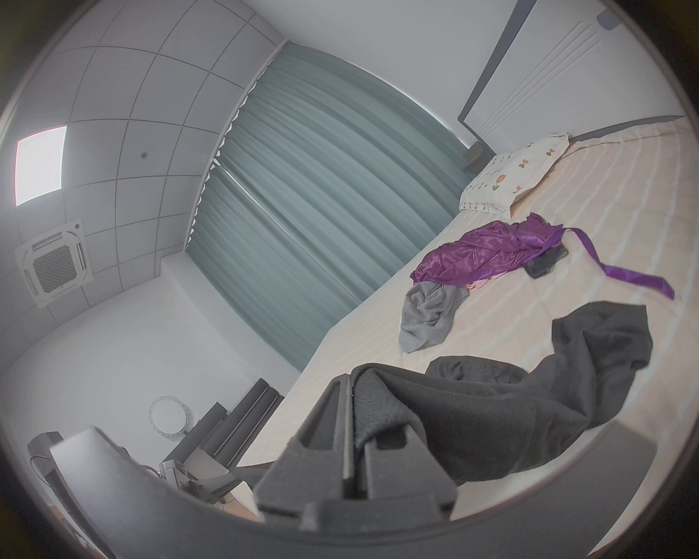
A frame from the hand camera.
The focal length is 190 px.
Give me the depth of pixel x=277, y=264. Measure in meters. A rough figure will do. Around 2.06 meters
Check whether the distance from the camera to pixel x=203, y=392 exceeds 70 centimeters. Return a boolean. True
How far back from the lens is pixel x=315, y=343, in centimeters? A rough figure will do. Around 234 centimeters
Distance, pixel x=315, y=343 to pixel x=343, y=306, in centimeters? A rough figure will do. Around 73 centimeters
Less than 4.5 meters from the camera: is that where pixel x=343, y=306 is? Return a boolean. True
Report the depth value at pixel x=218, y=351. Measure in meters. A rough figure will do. Around 2.30 meters
